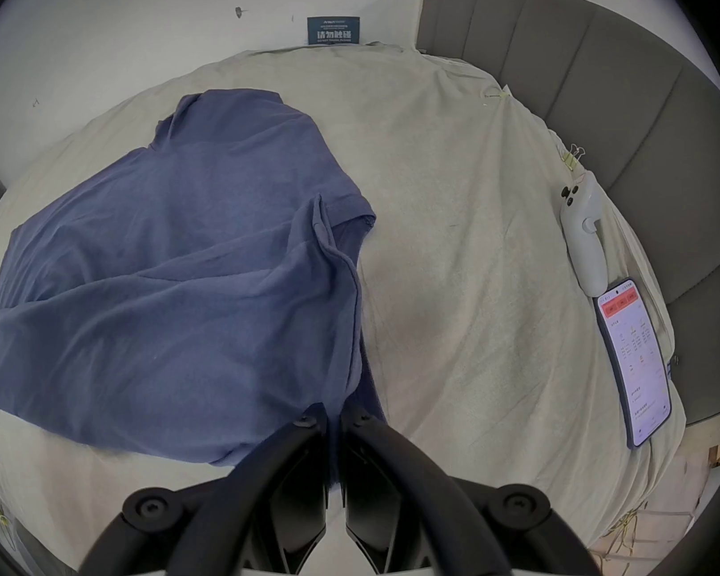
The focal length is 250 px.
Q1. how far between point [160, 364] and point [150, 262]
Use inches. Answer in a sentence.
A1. Between point [160, 364] and point [150, 262], the distance is 3.2 inches.

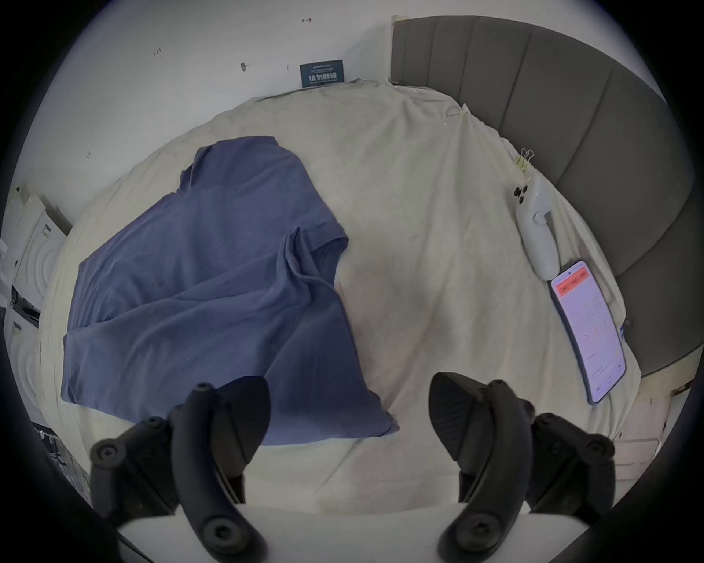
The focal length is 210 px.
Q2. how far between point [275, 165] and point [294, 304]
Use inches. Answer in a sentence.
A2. Between point [275, 165] and point [294, 304], the distance is 7.8 inches.

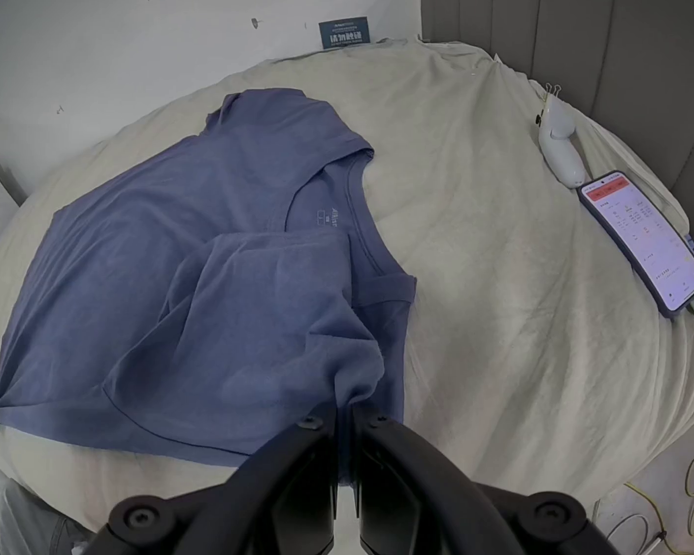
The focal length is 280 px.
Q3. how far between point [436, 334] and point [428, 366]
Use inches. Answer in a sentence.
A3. Between point [436, 334] and point [428, 366], the distance is 0.8 inches.

